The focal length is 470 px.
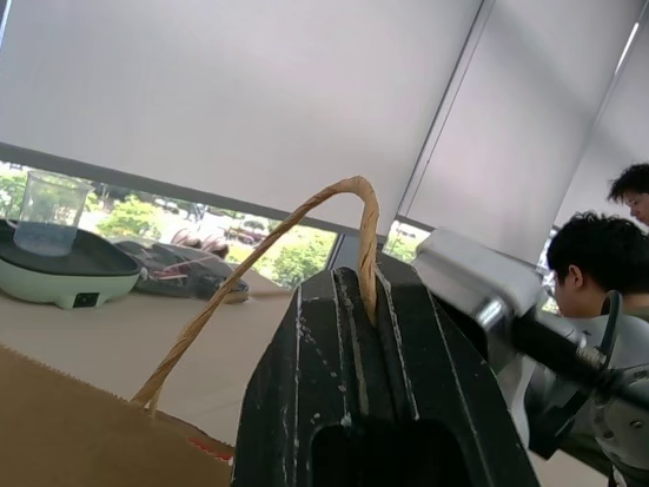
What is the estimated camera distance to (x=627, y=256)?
99.5 centimetres

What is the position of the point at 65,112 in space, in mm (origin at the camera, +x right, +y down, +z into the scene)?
(-457, -231, 804)

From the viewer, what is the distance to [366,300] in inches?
2.92

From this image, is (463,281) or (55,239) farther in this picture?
(55,239)

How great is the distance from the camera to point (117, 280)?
0.58m

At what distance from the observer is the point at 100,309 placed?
0.56 metres

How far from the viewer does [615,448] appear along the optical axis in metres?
0.25

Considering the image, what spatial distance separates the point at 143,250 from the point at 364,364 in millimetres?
683

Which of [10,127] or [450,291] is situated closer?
[450,291]

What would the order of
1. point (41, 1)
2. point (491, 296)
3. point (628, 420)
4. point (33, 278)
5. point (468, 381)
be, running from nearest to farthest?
1. point (468, 381)
2. point (491, 296)
3. point (628, 420)
4. point (33, 278)
5. point (41, 1)

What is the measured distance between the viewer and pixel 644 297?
100.9 cm

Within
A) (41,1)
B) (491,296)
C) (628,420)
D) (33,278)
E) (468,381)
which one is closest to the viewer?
(468,381)

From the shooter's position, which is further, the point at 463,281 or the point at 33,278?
the point at 33,278

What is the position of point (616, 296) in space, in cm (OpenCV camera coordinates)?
(16.6, 3.0, 27.1)

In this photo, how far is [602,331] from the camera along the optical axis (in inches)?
10.66

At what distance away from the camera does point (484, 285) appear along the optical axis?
0.508 ft

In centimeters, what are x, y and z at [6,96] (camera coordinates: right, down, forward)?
(-51.3, -23.8, 73.1)

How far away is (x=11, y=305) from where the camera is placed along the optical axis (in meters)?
0.49

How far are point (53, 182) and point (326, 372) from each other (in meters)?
0.63

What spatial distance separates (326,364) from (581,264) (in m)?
1.11

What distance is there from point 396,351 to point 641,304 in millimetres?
1157

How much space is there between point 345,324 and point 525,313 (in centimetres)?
11.6
